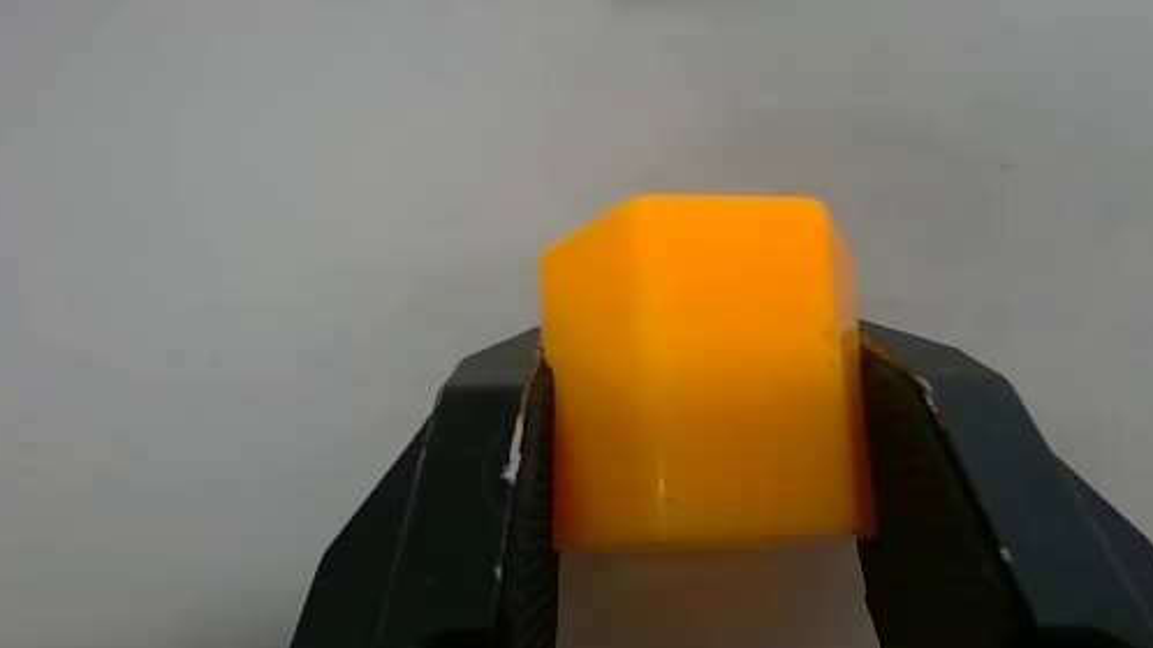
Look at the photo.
**What is the distance between the camera and the yellow block near (700, 315)? A rough figure will do. Write numbers in words.**
eight centimetres

**Not the length, the width: how wide is the yellow block near (700, 315)? A rough figure will do. Write numbers in words.**
three centimetres

